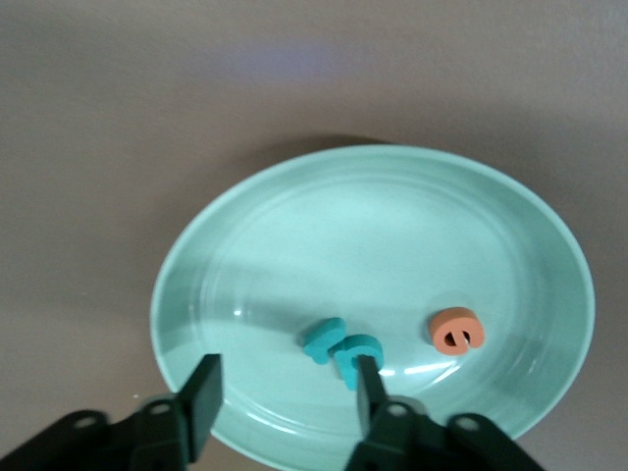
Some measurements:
Q: How far ahead along the tool axis is the pale green plate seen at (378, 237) from the TCP?
A: 1.3cm
Q: Compute the lateral displacement of the pale green plate from the center of the fingertips.
A) left: 3.9cm
B) right: 3.9cm
A: B)
